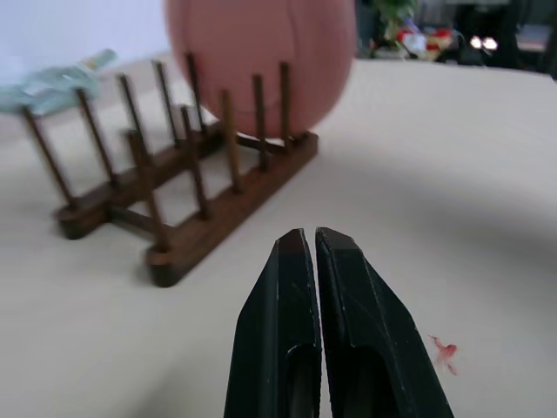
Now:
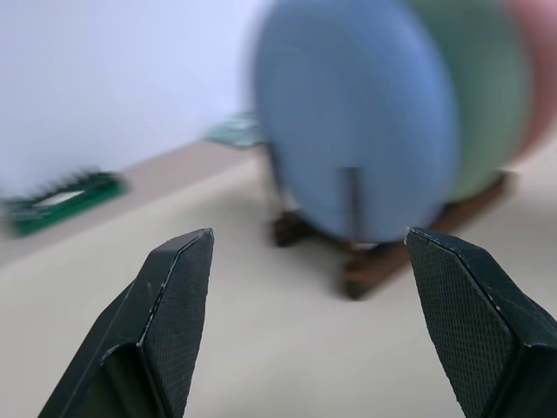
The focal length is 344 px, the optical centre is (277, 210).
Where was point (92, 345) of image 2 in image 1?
on the gripper
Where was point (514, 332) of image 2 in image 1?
on the gripper
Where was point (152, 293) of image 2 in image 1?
on the gripper
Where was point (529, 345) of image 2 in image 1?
on the gripper
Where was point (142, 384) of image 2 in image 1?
on the gripper
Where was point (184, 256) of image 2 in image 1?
on the gripper
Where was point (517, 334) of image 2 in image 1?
on the gripper
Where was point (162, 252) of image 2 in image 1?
on the gripper
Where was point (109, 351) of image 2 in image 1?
on the gripper
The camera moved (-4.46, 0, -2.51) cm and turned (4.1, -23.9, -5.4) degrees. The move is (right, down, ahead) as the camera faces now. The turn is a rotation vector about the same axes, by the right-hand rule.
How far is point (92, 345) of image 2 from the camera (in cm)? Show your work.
Match in image 1: it moves with the camera, so can't triangulate
Estimated depth ≈ 5.8 cm
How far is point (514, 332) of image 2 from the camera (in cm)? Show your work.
Match in image 1: it moves with the camera, so can't triangulate
Estimated depth ≈ 5.8 cm
